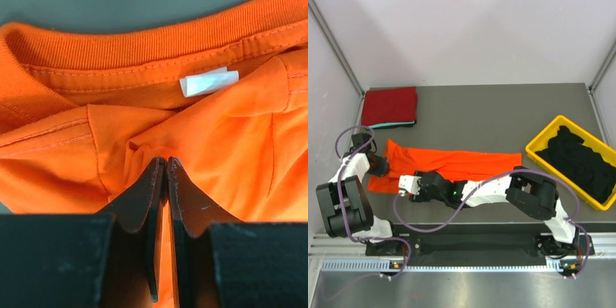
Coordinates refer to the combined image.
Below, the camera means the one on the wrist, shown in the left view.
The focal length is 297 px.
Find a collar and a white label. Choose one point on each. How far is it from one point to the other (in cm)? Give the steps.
Collar: pixel (144, 42), depth ≈ 13.1 cm
White label: pixel (209, 83), depth ≈ 14.3 cm
Difference in the image plane ≈ 3.5 cm
Depth difference = 14.3 − 13.1 = 1.2 cm
Total distance = √(difference in the image plane² + depth difference²) = √(3.5² + 1.2²) = 3.7 cm
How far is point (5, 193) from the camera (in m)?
0.148
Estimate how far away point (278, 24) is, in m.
0.142
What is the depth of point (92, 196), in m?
0.166
